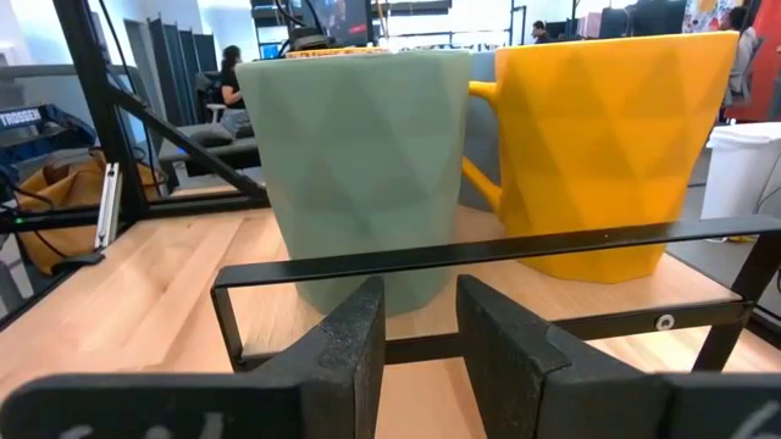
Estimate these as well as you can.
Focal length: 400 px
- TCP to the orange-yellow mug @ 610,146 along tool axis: 73 mm.
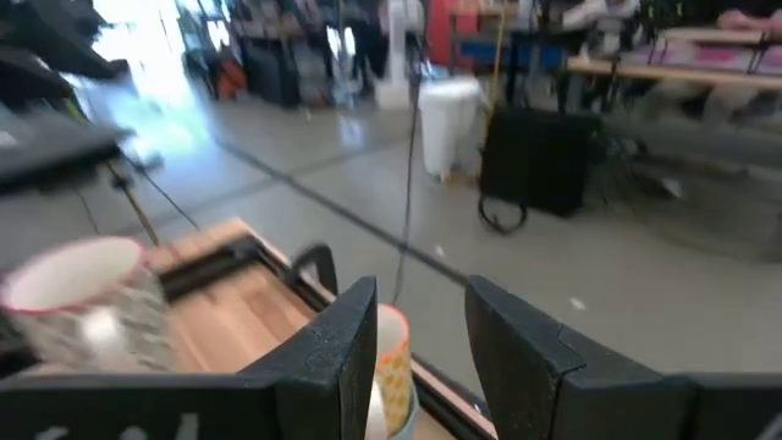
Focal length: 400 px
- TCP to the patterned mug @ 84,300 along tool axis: 123 mm.
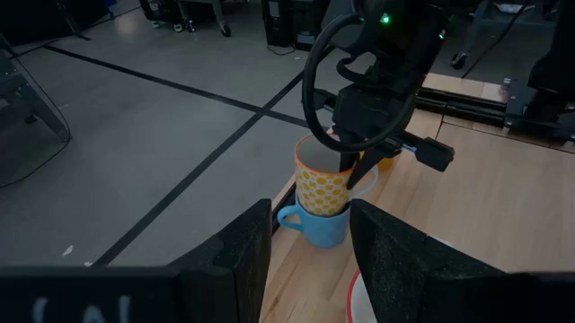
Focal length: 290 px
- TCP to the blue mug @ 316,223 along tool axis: 266 mm.
